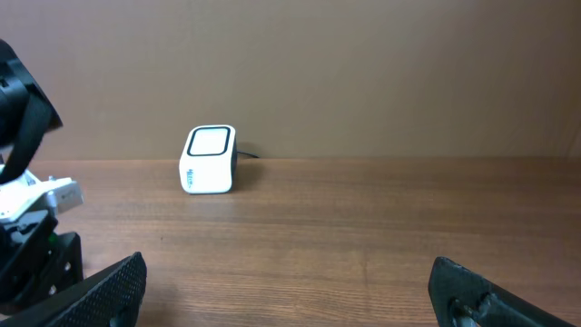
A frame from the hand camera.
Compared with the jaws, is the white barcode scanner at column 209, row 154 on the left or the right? left
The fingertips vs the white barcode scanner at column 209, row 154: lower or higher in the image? lower
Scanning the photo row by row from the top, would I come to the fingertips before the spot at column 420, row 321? yes
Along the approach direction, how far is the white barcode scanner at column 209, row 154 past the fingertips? 0.401 m
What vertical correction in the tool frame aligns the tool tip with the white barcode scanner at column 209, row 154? down by 0.130 m
